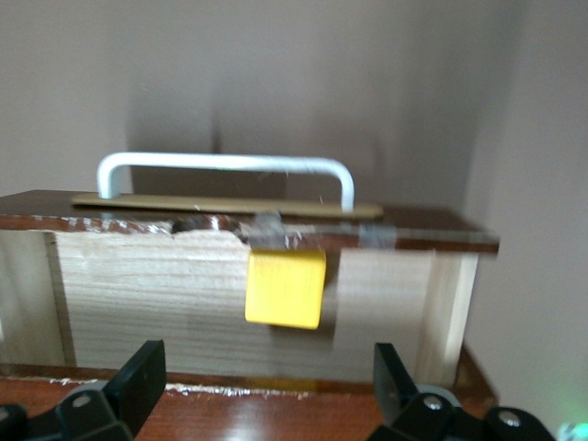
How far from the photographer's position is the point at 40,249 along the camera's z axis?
272 millimetres

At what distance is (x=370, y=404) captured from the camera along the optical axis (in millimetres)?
220

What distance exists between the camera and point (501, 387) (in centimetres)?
44.6

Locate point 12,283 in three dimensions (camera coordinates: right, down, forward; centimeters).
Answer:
(-20.4, 4.4, 25.3)

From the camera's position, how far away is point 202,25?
0.339m

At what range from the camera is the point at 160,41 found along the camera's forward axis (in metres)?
0.346

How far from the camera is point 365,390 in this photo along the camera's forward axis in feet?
0.730

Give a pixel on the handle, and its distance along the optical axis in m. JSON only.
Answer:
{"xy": [225, 164], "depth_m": 0.218}

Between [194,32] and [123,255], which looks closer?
[123,255]

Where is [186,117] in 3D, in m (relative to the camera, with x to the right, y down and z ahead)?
(-0.114, -0.108, 0.367)

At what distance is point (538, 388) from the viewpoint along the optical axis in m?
0.443

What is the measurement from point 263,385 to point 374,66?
0.970 ft

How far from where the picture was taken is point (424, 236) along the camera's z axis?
7.59 inches

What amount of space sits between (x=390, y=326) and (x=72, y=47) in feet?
1.318

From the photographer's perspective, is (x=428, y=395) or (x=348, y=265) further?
(x=348, y=265)

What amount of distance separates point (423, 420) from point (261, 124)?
0.317 metres

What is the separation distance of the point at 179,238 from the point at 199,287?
0.140 ft

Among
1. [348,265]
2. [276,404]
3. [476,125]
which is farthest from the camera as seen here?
[476,125]

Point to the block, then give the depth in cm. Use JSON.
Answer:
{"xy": [286, 288], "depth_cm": 22.8}
